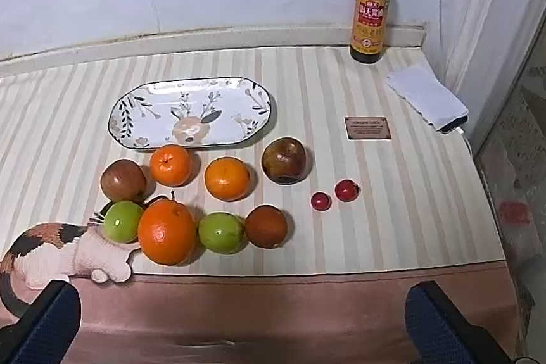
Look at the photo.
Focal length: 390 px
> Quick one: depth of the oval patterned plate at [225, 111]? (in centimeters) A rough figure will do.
~66 centimeters
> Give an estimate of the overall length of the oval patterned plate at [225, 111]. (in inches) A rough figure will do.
~11 inches
